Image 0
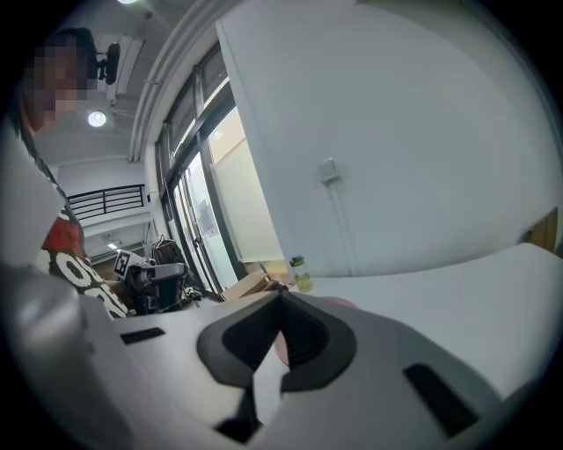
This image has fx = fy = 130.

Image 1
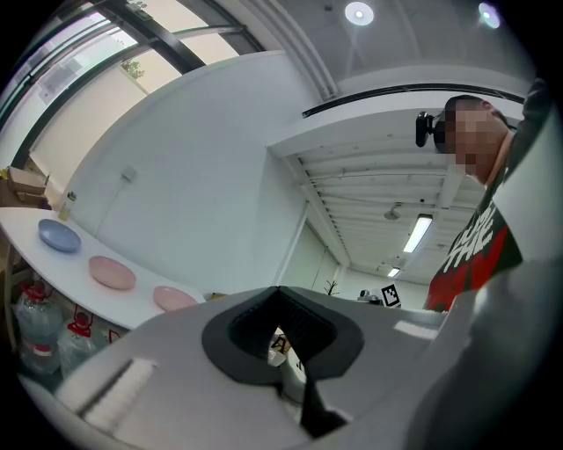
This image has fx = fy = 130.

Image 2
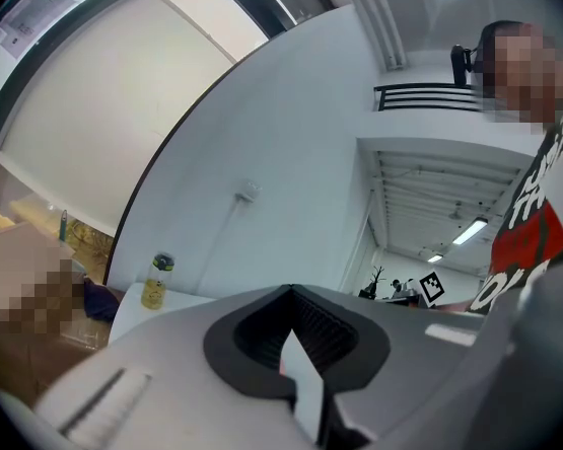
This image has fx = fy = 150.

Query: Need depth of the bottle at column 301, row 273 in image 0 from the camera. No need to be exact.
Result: 57 centimetres
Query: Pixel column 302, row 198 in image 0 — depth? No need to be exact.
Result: 64 centimetres
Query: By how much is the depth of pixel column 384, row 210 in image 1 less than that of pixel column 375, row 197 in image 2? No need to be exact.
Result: 48 centimetres
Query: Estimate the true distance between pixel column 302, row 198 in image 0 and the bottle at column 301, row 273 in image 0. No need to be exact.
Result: 36 centimetres
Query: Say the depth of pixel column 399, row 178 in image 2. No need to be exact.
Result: 188 centimetres
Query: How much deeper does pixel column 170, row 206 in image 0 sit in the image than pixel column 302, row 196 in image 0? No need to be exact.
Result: 167 centimetres
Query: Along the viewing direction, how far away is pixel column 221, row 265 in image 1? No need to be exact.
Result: 118 centimetres
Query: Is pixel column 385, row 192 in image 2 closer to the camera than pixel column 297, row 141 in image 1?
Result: no
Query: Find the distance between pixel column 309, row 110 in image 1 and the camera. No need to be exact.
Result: 187 centimetres
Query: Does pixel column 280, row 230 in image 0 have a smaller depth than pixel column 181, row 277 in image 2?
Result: no
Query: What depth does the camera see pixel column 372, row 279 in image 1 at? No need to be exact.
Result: 395 centimetres
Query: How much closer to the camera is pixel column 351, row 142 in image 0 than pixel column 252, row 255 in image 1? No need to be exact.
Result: 98 centimetres
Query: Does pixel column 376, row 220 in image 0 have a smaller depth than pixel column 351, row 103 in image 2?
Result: yes
